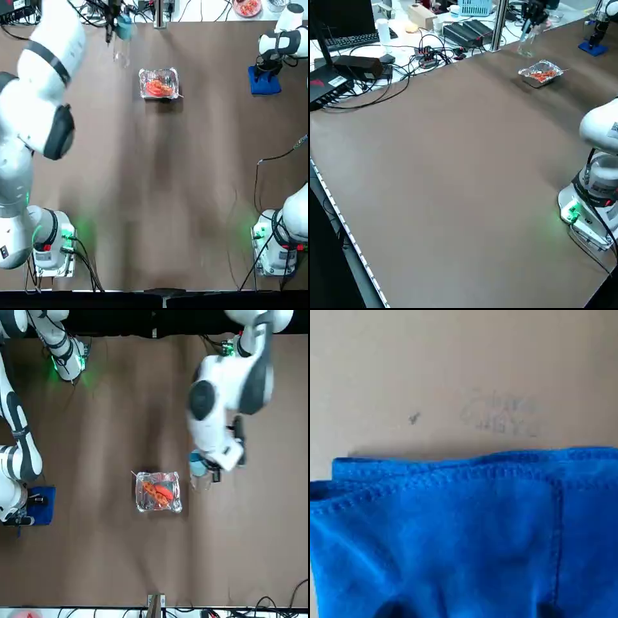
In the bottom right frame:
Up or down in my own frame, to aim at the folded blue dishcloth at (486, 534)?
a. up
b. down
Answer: a
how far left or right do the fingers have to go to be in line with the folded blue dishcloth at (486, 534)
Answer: 0.3 inches to the right
